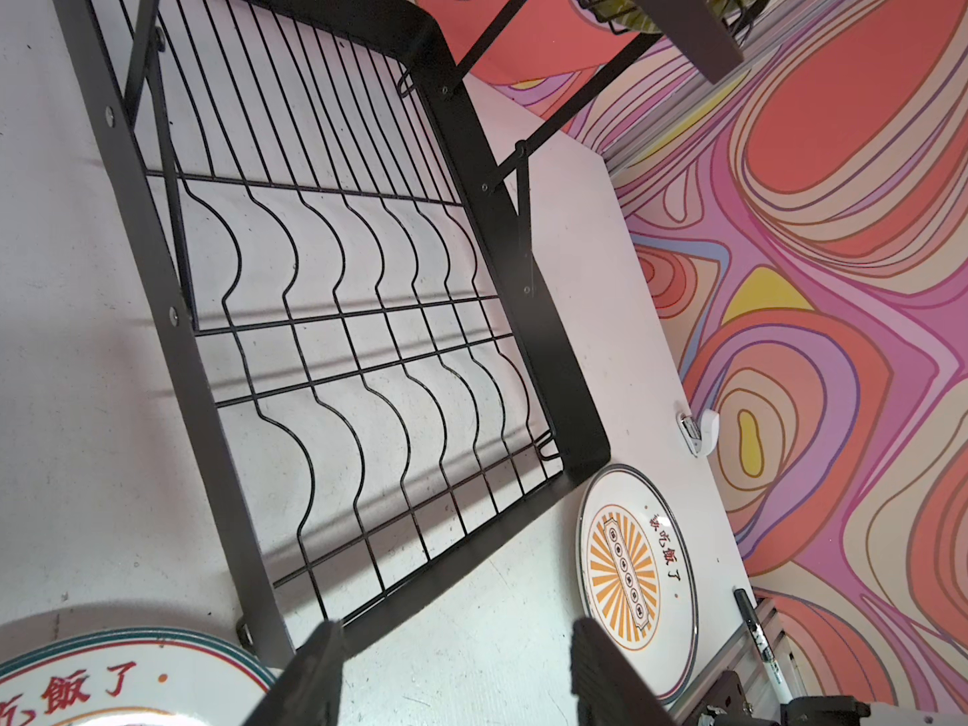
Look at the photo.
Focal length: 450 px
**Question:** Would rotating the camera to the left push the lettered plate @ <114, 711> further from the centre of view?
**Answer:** No

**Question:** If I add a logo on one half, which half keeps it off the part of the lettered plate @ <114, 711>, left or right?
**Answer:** Right

